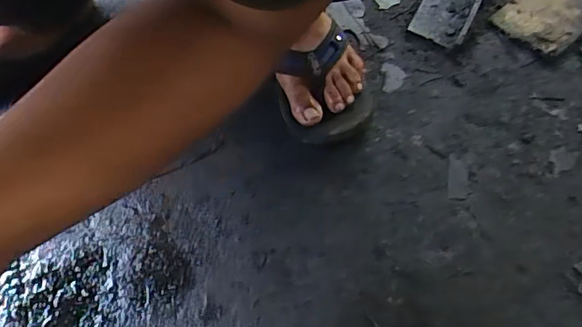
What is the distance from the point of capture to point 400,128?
0.575 m

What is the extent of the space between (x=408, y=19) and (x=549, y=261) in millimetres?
343

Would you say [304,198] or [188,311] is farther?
[304,198]

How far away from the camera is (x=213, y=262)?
1.626 feet

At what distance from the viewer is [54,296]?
46.7 cm

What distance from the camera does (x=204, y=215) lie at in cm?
51.7

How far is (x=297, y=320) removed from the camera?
1.583 feet

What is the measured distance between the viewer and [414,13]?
2.153ft

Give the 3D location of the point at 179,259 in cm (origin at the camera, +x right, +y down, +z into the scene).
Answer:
(-11.2, 9.6, 49.3)

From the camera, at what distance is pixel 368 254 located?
508mm

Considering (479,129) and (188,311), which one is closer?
(188,311)

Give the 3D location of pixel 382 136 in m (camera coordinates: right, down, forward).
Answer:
(0.104, -0.030, 0.562)

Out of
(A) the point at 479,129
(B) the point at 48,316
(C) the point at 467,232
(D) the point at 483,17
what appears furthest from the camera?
(D) the point at 483,17

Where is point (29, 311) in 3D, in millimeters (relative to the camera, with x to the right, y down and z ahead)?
(-243, 138, 458)

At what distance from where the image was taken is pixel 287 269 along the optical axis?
502 mm

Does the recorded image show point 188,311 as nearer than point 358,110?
Yes

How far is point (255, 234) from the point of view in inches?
20.18

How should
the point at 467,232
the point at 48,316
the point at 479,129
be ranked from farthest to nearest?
the point at 479,129 → the point at 467,232 → the point at 48,316

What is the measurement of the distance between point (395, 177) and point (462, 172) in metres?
0.075

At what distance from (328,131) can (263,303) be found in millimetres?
194

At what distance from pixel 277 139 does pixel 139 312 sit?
227mm

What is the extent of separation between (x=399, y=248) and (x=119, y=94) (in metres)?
0.354

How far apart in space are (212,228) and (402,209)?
0.671 feet
